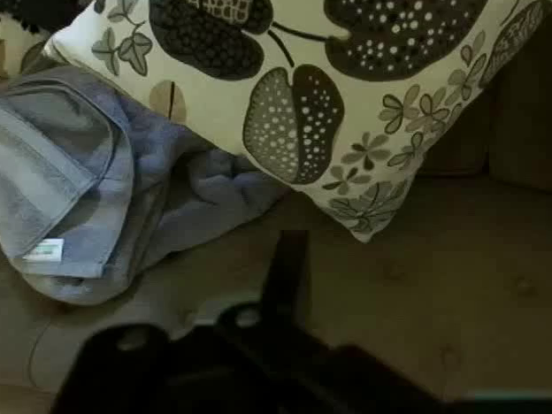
farther one between the spot at pixel (x=293, y=120) and the spot at pixel (x=235, y=236)	The spot at pixel (x=235, y=236)
farther one between the spot at pixel (x=297, y=80) and the spot at pixel (x=339, y=312)	The spot at pixel (x=339, y=312)
farther one between the spot at pixel (x=134, y=298) and the spot at pixel (x=461, y=32)	The spot at pixel (x=134, y=298)
Euclidean the spot at pixel (x=297, y=80)–the spot at pixel (x=502, y=325)	0.376 meters
